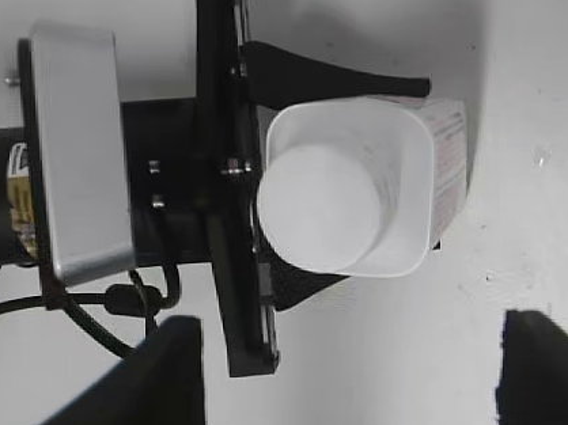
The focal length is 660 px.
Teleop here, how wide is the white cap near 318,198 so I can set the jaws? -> 3.6 cm.
